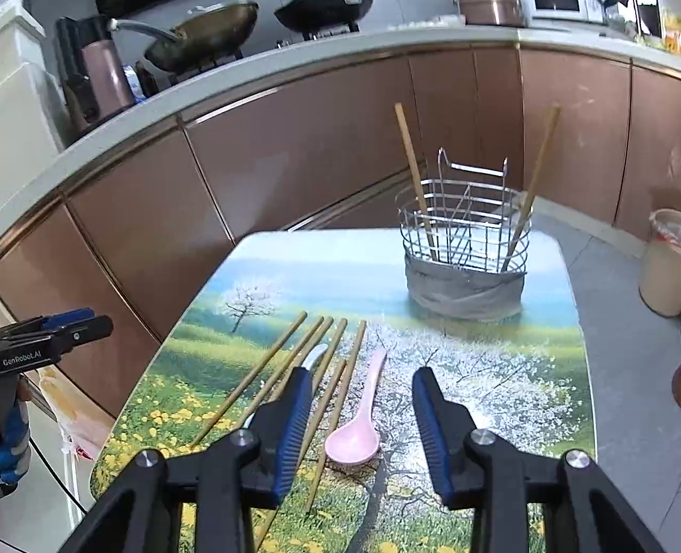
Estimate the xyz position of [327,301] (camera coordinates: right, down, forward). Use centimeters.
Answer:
(-1.8, 3.5, 45.2)

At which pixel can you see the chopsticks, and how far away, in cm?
(271, 383), 36.7 cm

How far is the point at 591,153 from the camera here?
0.855 m

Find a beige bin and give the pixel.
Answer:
[678,260]

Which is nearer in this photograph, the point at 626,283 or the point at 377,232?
the point at 377,232

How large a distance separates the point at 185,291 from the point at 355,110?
0.543 meters

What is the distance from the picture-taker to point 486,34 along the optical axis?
0.746 meters

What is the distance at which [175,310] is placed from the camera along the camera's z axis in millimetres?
640

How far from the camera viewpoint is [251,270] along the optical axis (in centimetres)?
56.4

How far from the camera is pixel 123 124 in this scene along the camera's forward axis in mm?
427

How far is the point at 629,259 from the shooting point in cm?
88.2

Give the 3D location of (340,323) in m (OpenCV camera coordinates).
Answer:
(0.000, 0.060, 0.409)

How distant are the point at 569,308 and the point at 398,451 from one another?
26.9cm

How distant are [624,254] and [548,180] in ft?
1.424

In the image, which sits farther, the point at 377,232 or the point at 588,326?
the point at 588,326

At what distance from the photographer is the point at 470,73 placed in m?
0.798

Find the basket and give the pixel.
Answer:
(466,260)

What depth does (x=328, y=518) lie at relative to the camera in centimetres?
23.2

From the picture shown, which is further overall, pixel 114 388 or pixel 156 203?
pixel 114 388

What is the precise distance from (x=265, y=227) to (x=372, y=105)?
37.5cm

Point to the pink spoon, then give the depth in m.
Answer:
(359, 433), 0.279 m
